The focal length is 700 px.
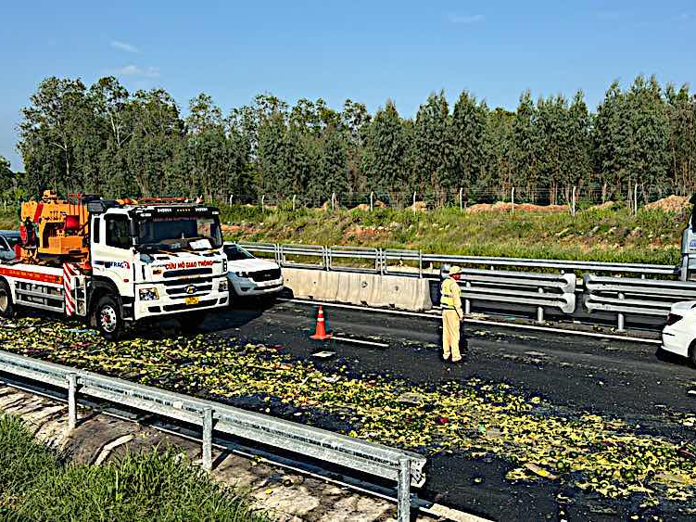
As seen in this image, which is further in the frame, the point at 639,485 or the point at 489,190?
the point at 489,190

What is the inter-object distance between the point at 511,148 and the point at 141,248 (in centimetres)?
4385

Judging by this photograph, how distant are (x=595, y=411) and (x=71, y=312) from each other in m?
11.1

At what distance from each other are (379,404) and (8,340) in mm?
9161

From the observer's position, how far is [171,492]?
254 inches

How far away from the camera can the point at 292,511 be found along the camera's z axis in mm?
6495

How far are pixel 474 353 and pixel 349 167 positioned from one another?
5769cm

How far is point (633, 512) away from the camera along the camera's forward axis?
6613 mm

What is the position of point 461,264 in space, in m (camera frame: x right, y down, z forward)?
(4.00, 0.13, 24.57)

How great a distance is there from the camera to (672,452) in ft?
26.5

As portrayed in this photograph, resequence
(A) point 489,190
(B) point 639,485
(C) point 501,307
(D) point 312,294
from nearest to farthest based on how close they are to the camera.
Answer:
(B) point 639,485, (C) point 501,307, (D) point 312,294, (A) point 489,190

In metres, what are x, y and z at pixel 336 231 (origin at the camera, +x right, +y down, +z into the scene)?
(-0.70, -1.85, 43.50)

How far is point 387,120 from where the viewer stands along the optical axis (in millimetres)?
53439

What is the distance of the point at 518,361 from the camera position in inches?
495

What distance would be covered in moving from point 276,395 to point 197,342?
4410mm

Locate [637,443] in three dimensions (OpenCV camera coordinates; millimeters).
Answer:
(3455, 2181, 8379)

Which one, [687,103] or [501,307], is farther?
[687,103]

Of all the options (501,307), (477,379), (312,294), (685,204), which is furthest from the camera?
(685,204)

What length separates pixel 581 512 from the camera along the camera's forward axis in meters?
6.64

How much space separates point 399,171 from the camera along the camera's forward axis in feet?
175

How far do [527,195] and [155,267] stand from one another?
3897 cm

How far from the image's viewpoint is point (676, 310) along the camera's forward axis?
1216 cm

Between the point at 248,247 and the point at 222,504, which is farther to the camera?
the point at 248,247
